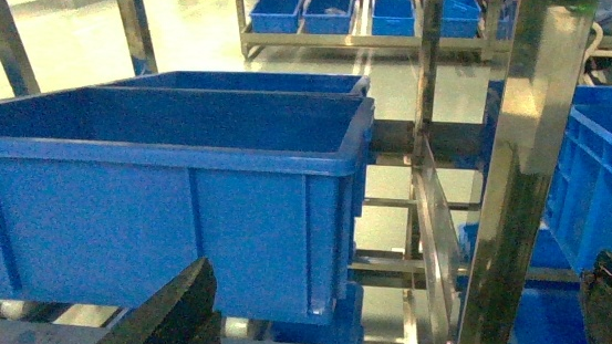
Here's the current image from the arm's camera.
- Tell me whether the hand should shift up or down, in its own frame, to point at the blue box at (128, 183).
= down
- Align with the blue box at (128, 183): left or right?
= left
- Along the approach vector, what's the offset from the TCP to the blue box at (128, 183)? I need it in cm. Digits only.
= 26.2
